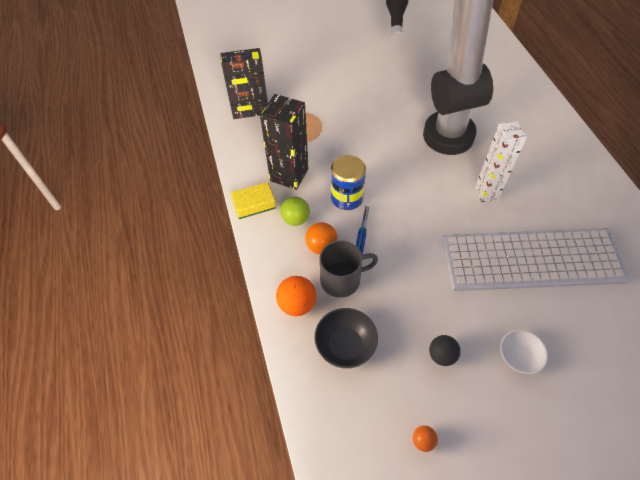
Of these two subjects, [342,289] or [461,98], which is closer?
[342,289]

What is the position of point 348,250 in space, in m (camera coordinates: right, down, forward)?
(0.057, 0.021, 1.043)

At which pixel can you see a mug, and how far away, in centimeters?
(342, 264), 108.9 centimeters

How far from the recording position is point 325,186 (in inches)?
47.52

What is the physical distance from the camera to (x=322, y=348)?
38.47 inches

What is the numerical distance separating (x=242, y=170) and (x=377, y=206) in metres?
0.335

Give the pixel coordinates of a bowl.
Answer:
[523, 351]

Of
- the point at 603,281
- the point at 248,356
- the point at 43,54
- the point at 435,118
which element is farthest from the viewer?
the point at 43,54

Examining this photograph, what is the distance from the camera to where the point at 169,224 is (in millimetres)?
2092

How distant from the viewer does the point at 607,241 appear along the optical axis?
1093 millimetres

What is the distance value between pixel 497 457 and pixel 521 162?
2.241ft

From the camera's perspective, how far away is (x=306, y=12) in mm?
1570

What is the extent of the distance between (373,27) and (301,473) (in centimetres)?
122.6

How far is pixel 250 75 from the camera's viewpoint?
1225mm

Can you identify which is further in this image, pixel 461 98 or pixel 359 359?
pixel 461 98

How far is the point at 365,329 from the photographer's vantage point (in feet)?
3.274

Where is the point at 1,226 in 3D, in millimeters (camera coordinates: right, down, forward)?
(-1294, -55, 2101)

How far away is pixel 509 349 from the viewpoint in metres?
0.983

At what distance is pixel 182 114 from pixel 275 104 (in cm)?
151.5
